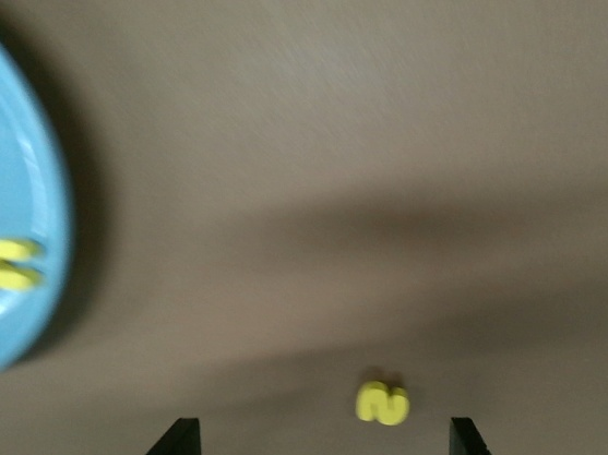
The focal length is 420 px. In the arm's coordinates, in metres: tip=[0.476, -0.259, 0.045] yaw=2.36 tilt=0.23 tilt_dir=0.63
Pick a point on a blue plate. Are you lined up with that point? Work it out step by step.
Blue plate: pixel (35, 188)
Going straight down, the gripper lands at: (336, 356)
Error right in the picture ≈ -0.128 m
Error up in the picture ≈ 0.088 m
Picture right, in the arm's axes = (cos(yaw), sin(yaw)) = (cos(2.36), sin(2.36)) = (-0.710, 0.704)
Picture up, in the arm's axes = (-sin(yaw), cos(yaw)) = (-0.704, -0.710)
Move = error right × picture right + error up × picture up = -0.128 × (-0.710, 0.704) + 0.088 × (-0.704, -0.710) = (0.029, -0.153) m
Goal = tip + move = (0.476, -0.259) + (0.029, -0.153) = (0.505, -0.412) m
Distance to move = √(0.029² + (-0.153)²) = 0.156 m
Lined up (within 0.02 m)? 0.156 ≥ 0.02, so no
